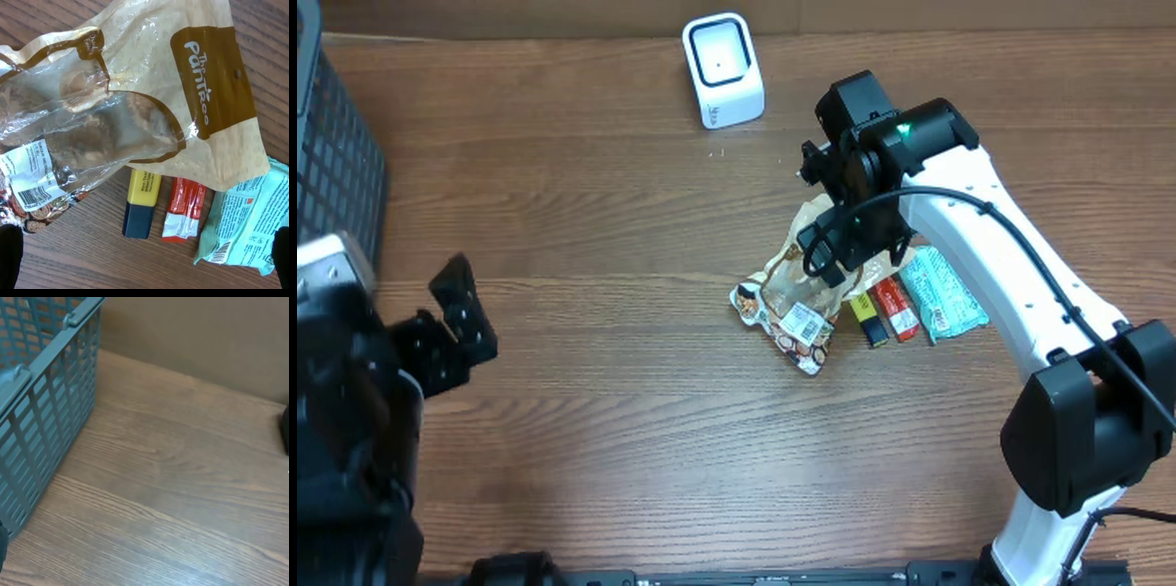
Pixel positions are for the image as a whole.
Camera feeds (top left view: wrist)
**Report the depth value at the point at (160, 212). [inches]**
9.4 in

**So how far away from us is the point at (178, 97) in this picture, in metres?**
0.164 m

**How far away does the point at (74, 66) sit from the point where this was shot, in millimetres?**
175 mm

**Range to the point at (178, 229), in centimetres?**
23.4 cm

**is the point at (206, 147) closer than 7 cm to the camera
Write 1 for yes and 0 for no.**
0

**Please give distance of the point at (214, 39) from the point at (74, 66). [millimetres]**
94 mm

